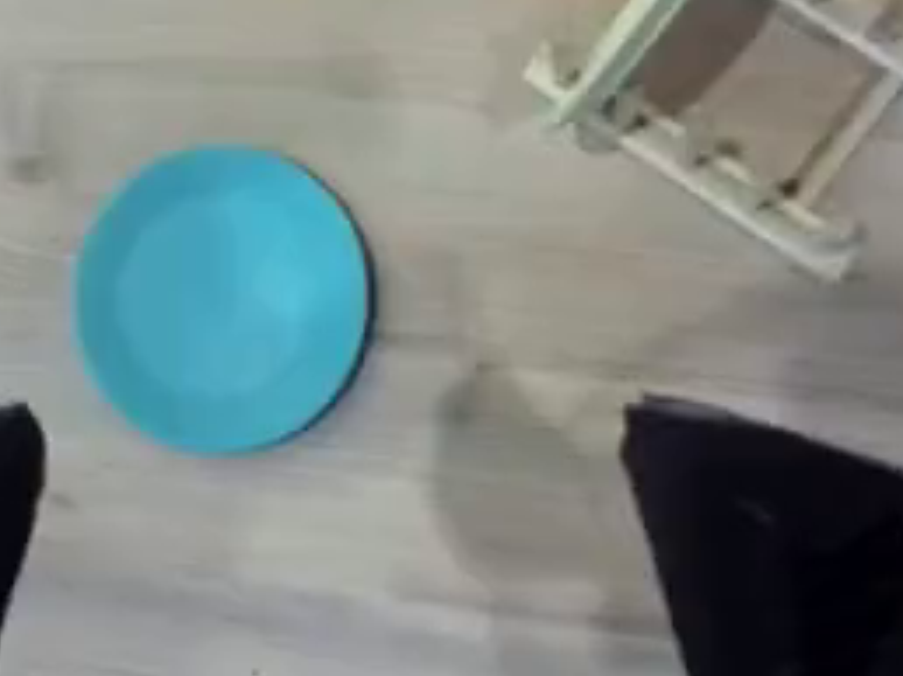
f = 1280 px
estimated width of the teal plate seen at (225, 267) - 11.2 centimeters
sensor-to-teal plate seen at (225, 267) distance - 48.0 centimeters
